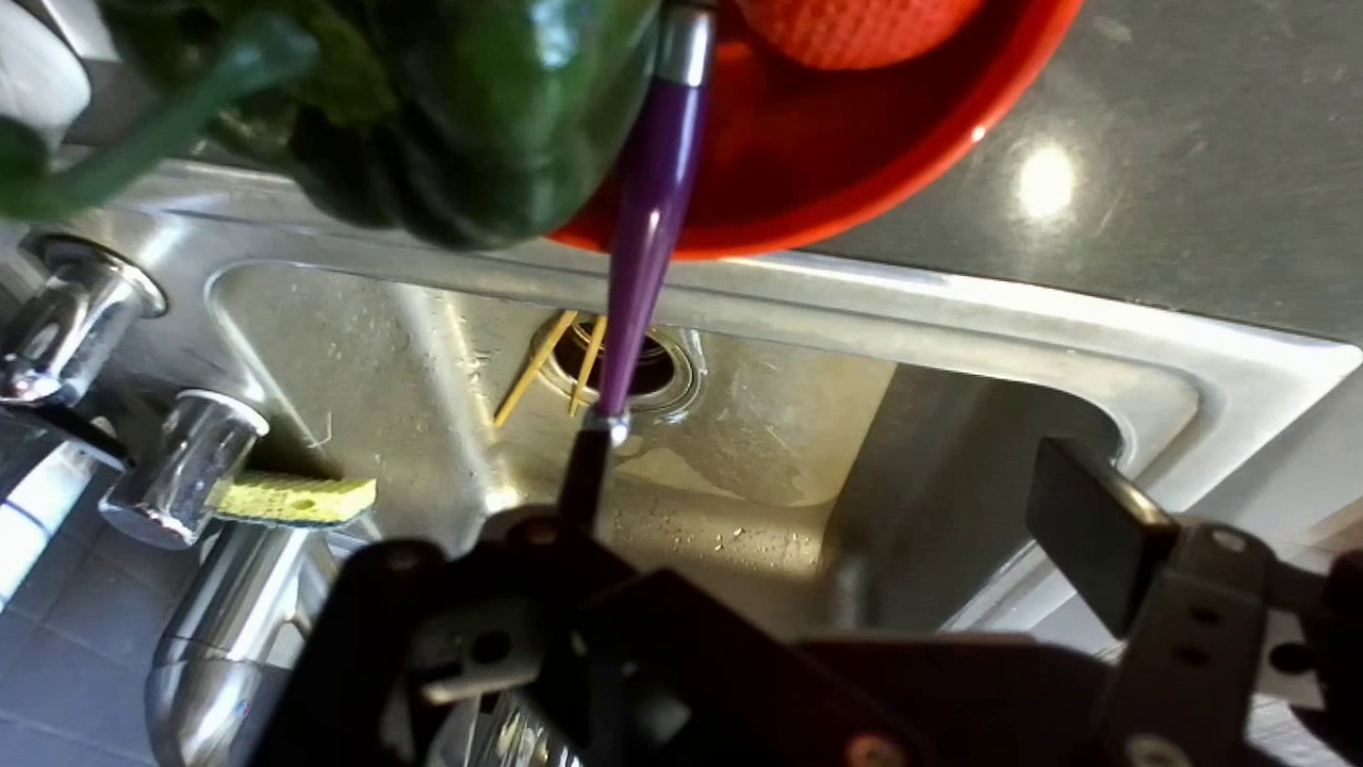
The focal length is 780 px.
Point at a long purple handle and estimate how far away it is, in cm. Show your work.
Position in the image: (664, 140)
Endpoints: (612, 242), (671, 253)
Size in pixels = √((671 − 612)² + (253 − 242)²) = 60 px
Actual size ≈ 1.2 cm
Distance = focal length × actual size / size in pixels = 780 × 1.2 / 60 = 15.6 cm
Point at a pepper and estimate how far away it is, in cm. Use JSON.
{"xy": [442, 124], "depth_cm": 10.0}
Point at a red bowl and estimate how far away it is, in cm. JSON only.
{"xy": [831, 142], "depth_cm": 15.5}
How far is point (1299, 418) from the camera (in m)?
0.258
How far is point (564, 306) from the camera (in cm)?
27.9
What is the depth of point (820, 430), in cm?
57.4
